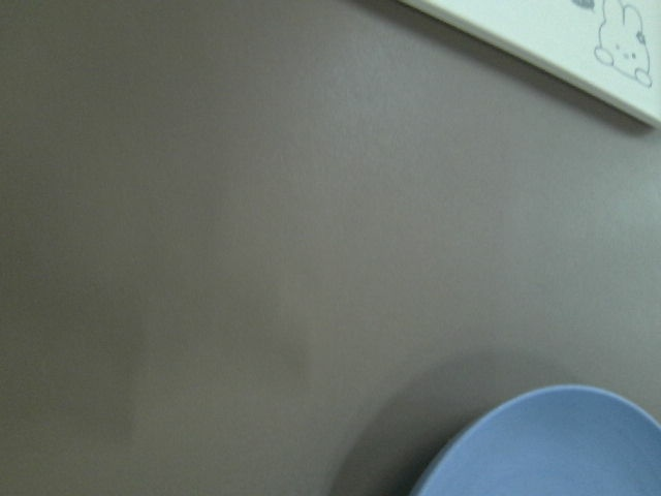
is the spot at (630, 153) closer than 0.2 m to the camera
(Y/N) N.
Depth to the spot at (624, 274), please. 0.311 m.
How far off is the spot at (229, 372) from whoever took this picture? 0.202 m.
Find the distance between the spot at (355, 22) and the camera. 0.260 m.
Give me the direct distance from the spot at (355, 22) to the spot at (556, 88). 0.147 m.
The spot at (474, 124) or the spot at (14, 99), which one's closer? The spot at (14, 99).
